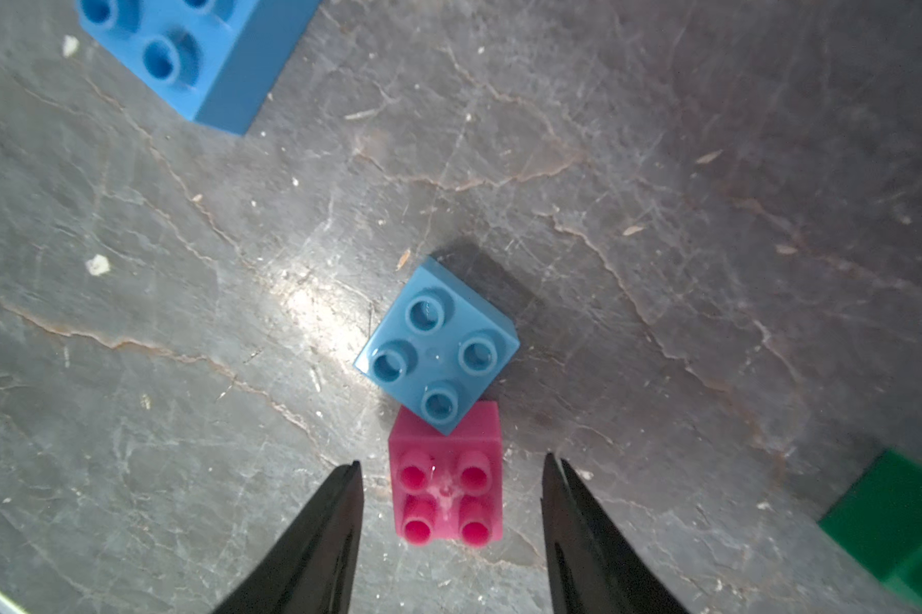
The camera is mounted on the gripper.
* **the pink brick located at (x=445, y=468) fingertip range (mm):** 9
